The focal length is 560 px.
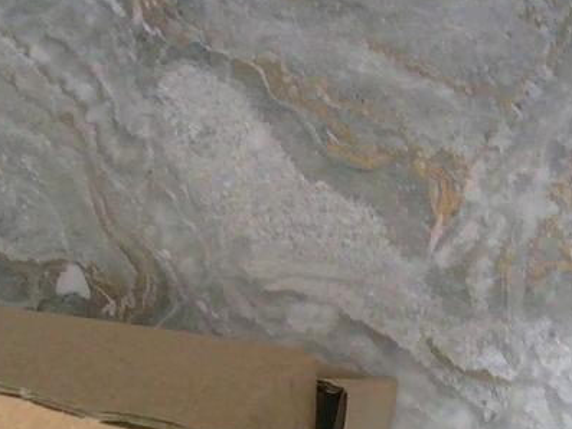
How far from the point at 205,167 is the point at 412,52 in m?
0.12

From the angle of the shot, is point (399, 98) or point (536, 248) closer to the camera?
point (536, 248)

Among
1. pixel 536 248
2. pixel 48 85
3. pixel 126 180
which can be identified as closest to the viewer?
pixel 536 248

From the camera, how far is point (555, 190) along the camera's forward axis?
0.806 ft

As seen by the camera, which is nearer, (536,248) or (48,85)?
(536,248)

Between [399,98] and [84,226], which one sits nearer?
[399,98]

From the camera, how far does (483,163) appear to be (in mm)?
255

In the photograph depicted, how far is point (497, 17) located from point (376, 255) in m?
0.12

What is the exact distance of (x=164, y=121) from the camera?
0.986 feet

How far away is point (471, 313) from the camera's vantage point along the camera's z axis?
0.25 m

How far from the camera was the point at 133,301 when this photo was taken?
0.957 feet

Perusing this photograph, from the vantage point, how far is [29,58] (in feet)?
1.08

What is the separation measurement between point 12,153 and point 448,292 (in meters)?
0.25

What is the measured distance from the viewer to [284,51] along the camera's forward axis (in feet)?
0.95

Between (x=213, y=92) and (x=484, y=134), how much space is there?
0.14 meters

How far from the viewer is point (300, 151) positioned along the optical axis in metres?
0.28

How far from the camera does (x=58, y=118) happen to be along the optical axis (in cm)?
31.9

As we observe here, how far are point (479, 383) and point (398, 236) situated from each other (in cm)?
7.4

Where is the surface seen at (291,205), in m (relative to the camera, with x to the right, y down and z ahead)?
(0.003, -0.004, 0.276)

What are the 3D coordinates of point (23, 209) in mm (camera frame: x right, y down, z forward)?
(-148, -3, 317)

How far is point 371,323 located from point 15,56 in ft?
0.83

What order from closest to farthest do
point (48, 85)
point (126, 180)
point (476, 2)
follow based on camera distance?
point (476, 2)
point (126, 180)
point (48, 85)

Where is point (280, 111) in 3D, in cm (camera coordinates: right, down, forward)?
(-0.3, -5.1, 28.4)
